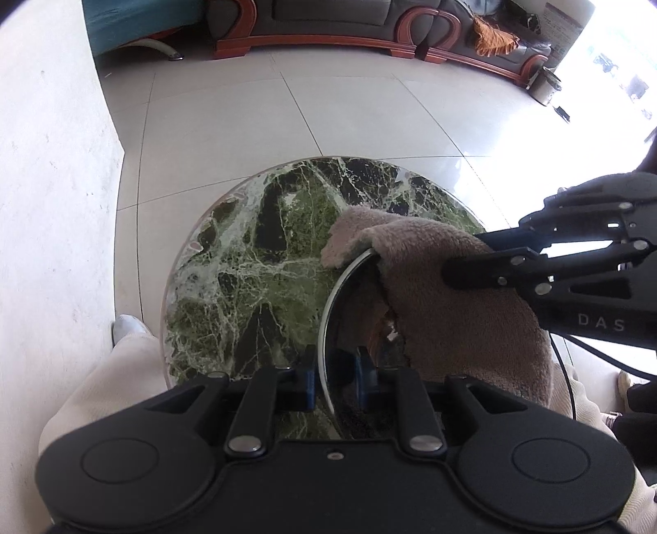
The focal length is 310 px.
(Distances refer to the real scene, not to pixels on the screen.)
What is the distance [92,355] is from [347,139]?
1.054m

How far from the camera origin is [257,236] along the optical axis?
21.9cm

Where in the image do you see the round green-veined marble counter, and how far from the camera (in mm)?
(255,263), 210 mm

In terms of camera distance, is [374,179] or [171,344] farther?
[374,179]

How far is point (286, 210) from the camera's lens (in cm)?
23.3

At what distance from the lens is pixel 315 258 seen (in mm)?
221

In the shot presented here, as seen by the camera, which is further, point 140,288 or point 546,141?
point 546,141

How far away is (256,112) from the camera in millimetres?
1041

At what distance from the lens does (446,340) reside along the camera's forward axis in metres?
0.158

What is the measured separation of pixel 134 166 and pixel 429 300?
108.5cm

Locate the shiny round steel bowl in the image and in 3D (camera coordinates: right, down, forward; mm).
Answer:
(328, 324), at (-3, 19, 134)

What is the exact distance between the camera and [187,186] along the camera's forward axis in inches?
33.09

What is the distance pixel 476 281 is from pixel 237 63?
1634mm

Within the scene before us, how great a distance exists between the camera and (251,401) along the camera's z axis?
7.6 centimetres

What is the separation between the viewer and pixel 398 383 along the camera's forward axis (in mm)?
95

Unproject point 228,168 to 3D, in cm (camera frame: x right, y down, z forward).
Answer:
(-34.9, -36.9, 89.8)

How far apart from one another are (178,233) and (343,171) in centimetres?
68.1

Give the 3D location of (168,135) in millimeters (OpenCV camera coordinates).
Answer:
(-623, -546, 917)

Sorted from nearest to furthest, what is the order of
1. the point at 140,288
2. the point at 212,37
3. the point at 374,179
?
the point at 374,179 < the point at 140,288 < the point at 212,37
